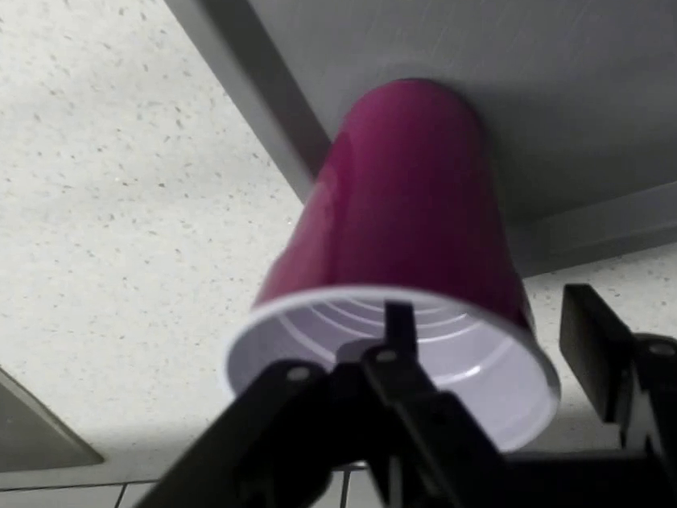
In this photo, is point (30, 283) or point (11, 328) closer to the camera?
point (30, 283)

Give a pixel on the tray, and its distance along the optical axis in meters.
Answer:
(602, 65), 0.211 meters

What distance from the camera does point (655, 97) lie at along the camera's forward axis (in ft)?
0.709

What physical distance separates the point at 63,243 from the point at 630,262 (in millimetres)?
289

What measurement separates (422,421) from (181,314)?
276mm

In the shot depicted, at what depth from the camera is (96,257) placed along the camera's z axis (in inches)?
12.77

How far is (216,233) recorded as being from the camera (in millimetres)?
300

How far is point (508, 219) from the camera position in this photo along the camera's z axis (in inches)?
10.49

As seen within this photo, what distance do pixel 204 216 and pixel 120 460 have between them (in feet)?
0.966

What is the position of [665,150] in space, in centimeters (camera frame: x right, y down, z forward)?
(13.3, -4.2, 23.0)

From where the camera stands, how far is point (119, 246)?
1.037 feet

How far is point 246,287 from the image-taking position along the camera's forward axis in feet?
1.066

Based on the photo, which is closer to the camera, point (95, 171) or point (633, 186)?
point (633, 186)

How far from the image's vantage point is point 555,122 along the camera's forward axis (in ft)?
0.754

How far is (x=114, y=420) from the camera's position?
448 mm

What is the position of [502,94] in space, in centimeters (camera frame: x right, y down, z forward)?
(6.4, -6.2, 22.5)

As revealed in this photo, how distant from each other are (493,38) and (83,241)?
9.01 inches

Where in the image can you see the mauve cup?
(413, 193)
